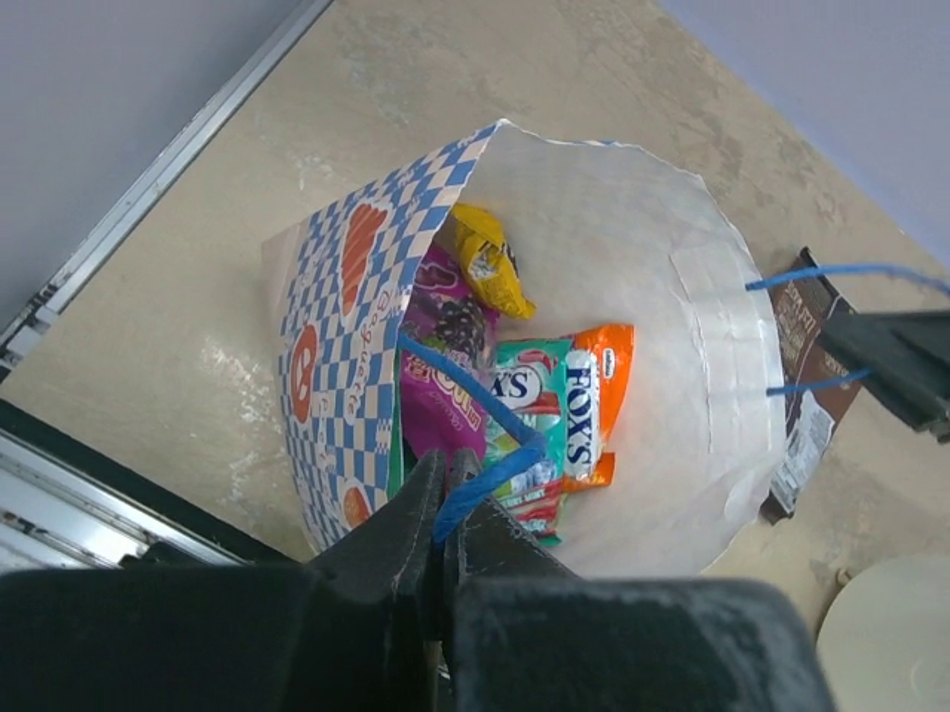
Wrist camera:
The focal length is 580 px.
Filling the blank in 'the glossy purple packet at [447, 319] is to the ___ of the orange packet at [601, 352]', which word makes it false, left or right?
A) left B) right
B)
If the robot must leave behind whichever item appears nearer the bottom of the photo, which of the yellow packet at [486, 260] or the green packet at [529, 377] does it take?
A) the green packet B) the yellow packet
B)
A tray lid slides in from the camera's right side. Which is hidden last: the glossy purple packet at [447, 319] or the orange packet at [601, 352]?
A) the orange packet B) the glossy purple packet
B)
